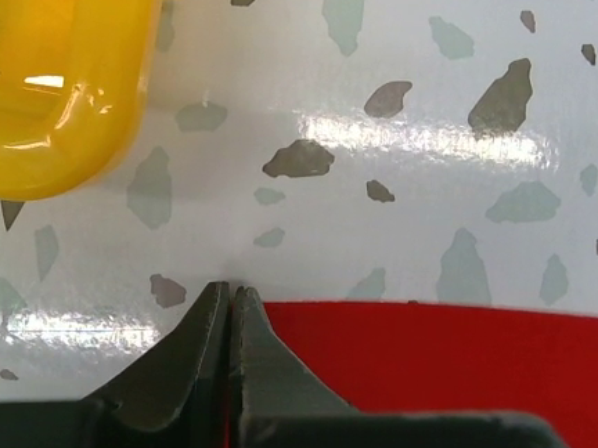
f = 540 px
Taking depth into account, the point at (367, 56) and the point at (454, 321) are 7.8 cm apart.
The point at (14, 327) lies at roughly 14.7 cm from the camera.
In this image, the depth of the point at (161, 114) is roughly 14.4 cm.
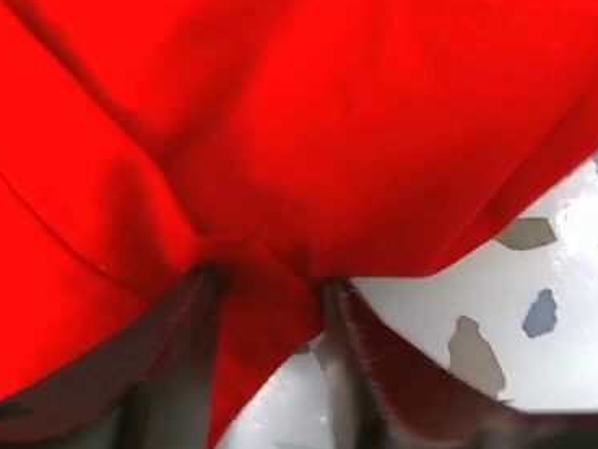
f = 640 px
Taking depth into account, the point at (538, 15) and the point at (77, 78) are 9.1 cm apart.
The point at (296, 119) lies at roughly 12.5 cm from the camera.
In this image, the depth of the point at (77, 78) is roughly 13.0 cm.
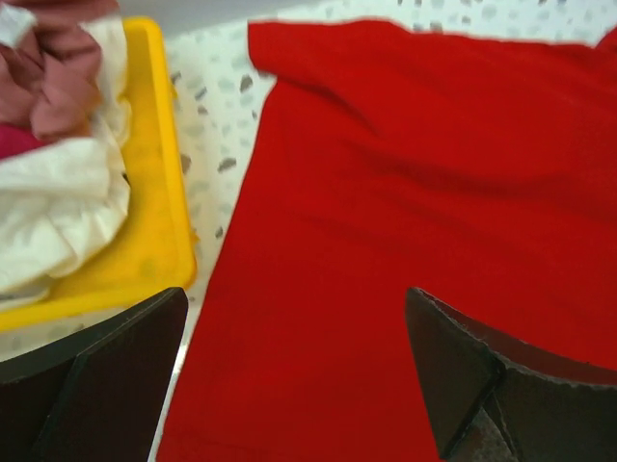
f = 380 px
Taking depth into account, the point at (420, 94) and the point at (287, 294) are 23.7 cm apart.
The point at (324, 348) lies at roughly 30.2 cm from the camera.
In this image, the depth of the point at (287, 294) is roughly 31.5 cm.
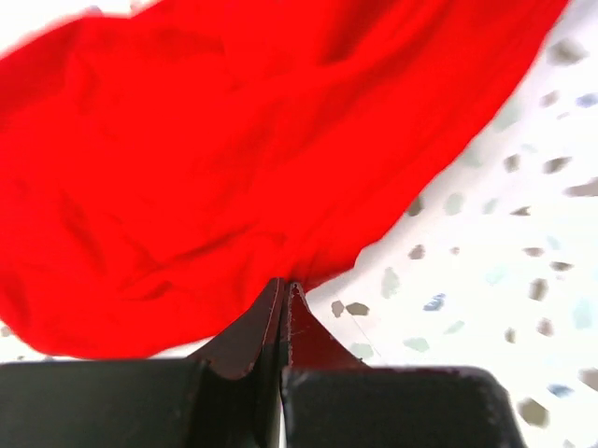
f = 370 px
Taking depth into account, the point at (40, 254) and the point at (119, 98) are 11.9 cm apart.
The point at (119, 98) lies at roughly 24.1 cm from the camera.
In this image, the depth of the point at (317, 160) is roughly 22.0 cm.
